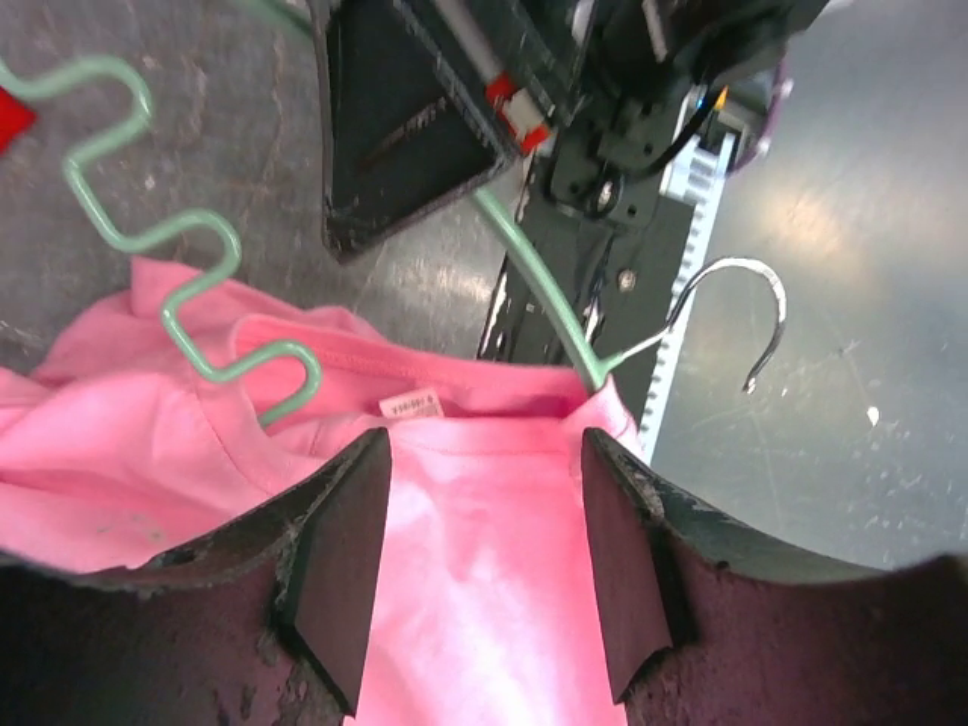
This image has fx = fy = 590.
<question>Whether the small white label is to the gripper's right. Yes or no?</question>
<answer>no</answer>
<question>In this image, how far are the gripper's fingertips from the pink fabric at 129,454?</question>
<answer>approximately 14 centimetres</answer>
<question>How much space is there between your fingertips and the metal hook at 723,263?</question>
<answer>approximately 29 centimetres</answer>
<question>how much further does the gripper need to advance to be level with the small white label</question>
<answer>approximately 7 centimetres</answer>
